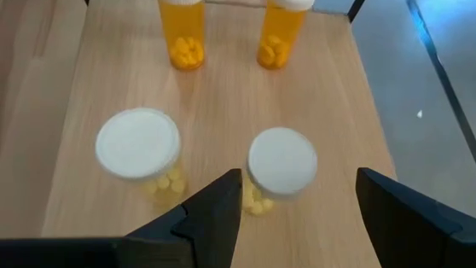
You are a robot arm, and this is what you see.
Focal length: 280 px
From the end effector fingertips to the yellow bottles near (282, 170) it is 15 mm.
